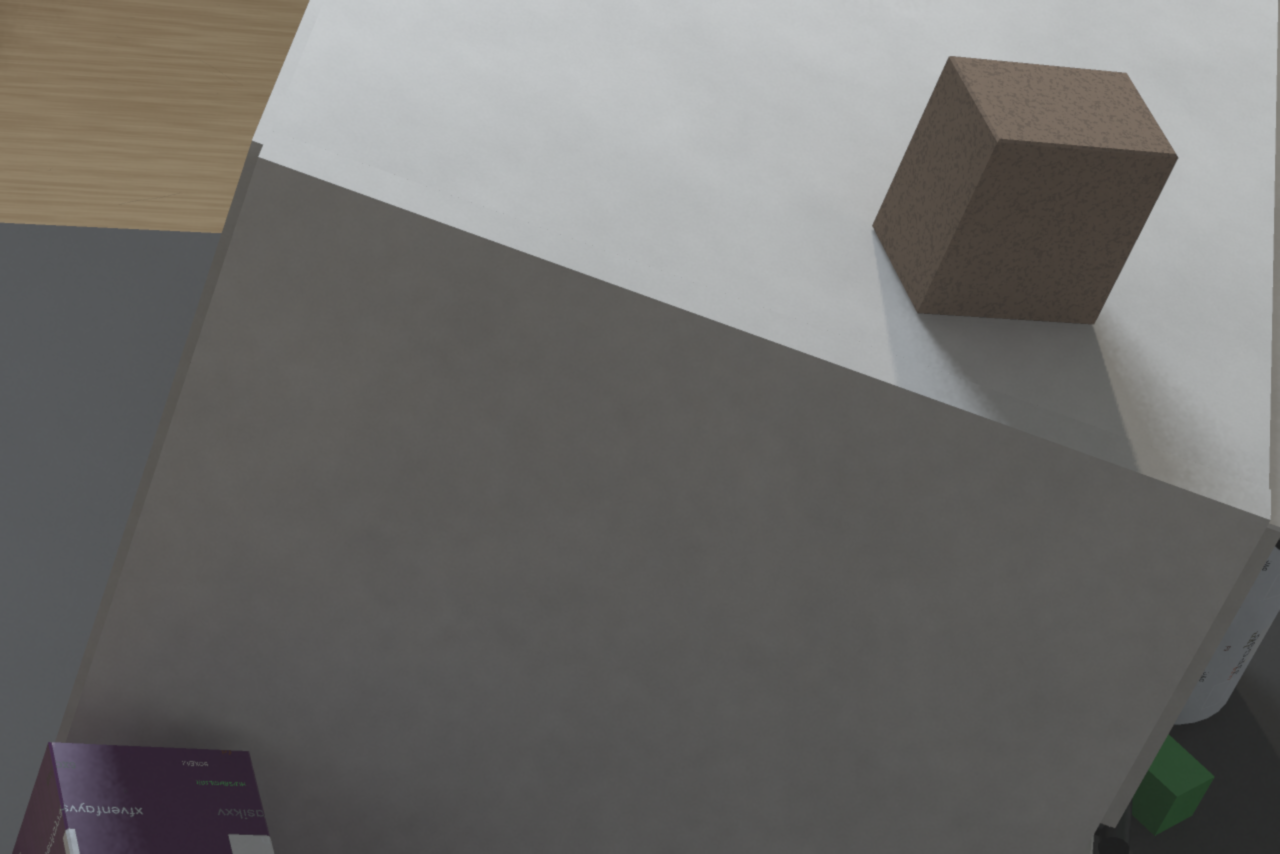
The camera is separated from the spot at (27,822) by 4 ft.
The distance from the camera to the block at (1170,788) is 5 ft.
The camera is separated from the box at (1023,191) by 4 ft.
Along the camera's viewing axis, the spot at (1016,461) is 4 ft out.
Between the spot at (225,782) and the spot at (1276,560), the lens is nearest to the spot at (225,782).
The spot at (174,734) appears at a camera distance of 4 ft.
